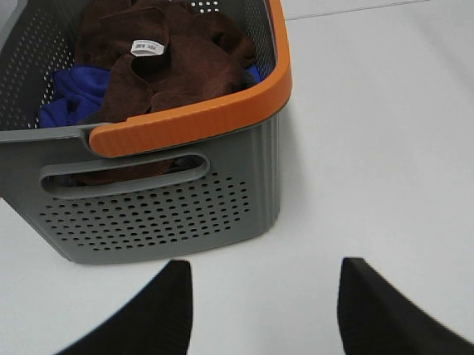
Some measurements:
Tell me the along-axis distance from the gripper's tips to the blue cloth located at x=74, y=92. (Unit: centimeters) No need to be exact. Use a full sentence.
In the gripper's forward direction, the gap from the tips to the blue cloth located at x=74, y=92 measures 36 centimeters.
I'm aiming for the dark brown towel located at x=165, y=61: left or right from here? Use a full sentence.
The dark brown towel located at x=165, y=61 lies to the gripper's left.
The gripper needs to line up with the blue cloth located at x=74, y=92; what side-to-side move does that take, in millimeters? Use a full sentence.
Taken left-right from the claw, the blue cloth located at x=74, y=92 is located 204 millimeters to the left.
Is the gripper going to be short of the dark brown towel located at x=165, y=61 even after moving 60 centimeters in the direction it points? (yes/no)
No.
